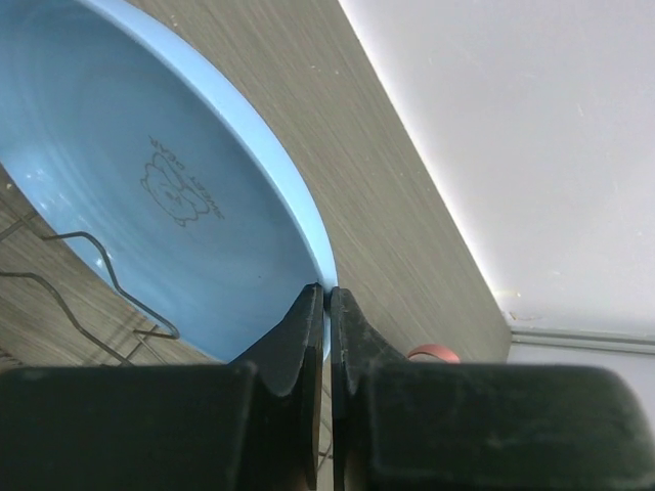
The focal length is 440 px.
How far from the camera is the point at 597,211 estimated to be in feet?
2.080

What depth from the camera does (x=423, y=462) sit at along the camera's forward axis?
3.0 centimetres

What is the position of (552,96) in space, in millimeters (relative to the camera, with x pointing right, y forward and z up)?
(275, 534, 182)

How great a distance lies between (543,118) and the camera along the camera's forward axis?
560mm

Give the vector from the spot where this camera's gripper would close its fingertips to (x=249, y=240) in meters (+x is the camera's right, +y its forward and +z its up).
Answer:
(-0.029, 0.027, 0.020)

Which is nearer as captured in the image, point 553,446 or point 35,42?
point 553,446

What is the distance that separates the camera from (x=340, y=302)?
125 mm

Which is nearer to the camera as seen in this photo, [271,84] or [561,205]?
[271,84]

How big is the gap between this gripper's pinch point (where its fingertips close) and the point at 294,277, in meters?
0.024

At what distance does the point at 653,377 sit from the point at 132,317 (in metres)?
0.859

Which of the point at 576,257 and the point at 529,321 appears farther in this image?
the point at 529,321

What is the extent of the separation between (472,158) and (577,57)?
0.193 m

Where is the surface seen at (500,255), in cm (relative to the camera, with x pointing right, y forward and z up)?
(31.1, 78.8, -1.7)

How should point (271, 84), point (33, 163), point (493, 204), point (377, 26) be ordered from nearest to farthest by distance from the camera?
point (33, 163)
point (271, 84)
point (377, 26)
point (493, 204)

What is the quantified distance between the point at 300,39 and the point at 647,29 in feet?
1.171

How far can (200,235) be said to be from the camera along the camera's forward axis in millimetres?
194

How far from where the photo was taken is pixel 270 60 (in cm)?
44.3

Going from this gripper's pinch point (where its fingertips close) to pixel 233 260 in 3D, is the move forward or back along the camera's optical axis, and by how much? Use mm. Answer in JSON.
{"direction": "forward", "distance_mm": 42}

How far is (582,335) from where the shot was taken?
33.83 inches

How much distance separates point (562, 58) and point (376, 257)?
314mm

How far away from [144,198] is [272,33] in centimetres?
32.1

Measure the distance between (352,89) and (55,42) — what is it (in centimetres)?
43.5

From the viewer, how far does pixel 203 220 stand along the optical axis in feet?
0.608

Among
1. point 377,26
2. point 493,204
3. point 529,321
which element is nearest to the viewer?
point 377,26

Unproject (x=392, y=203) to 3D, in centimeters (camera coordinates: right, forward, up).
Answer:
(8.8, 59.8, 5.7)

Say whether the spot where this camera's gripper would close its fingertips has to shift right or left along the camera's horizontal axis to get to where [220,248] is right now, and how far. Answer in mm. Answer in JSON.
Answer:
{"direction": "left", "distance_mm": 45}

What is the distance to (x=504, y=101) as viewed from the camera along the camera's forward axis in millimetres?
565
